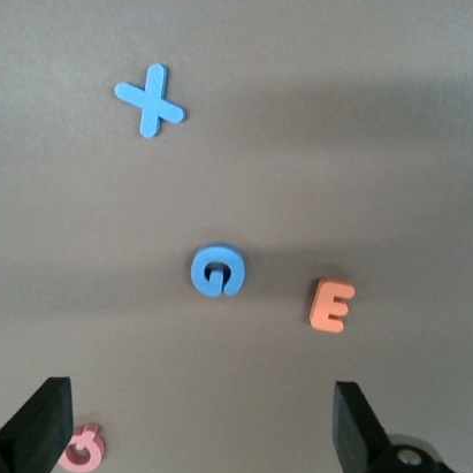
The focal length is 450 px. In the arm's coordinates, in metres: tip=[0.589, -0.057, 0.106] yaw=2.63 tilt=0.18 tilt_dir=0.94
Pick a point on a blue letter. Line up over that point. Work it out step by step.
Blue letter: at (219, 272)
Going straight down, the gripper lands at: (217, 291)
Offset right in the image: about 0.000 m
Offset up in the image: about 0.012 m
Image right, in the arm's axes = (cos(yaw), sin(yaw)) = (cos(2.63), sin(2.63)) = (-0.872, 0.490)
Image up, in the arm's axes = (-sin(yaw), cos(yaw)) = (-0.490, -0.872)
Move = offset right * image right + offset up * image up = 0.000 * (-0.872, 0.490) + 0.012 * (-0.490, -0.872) = (-0.006, -0.010) m
Goal = tip + move = (0.589, -0.057) + (-0.006, -0.010) = (0.583, -0.067) m
Distance to move = sqrt((-0.006)^2 + (-0.010)^2) = 0.012 m
Lined up before moving (within 0.02 m)? 0.012 < 0.02, so yes
